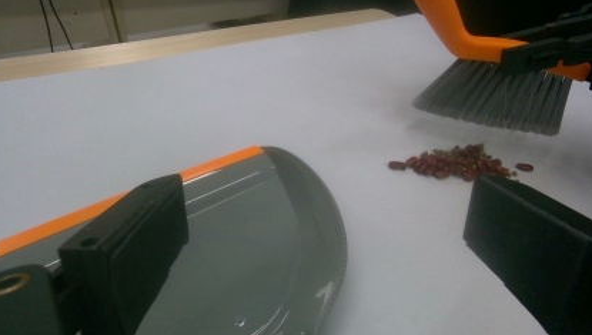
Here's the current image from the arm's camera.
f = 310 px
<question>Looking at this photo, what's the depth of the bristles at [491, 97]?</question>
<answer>About 29.8 cm.</answer>
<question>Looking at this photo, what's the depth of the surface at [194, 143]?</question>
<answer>About 25.9 cm.</answer>
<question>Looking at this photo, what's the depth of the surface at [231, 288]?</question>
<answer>About 17.5 cm.</answer>
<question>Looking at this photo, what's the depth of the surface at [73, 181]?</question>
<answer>About 21.5 cm.</answer>
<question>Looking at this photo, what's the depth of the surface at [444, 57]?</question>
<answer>About 48.2 cm.</answer>
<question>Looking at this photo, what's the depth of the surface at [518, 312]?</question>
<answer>About 19.0 cm.</answer>
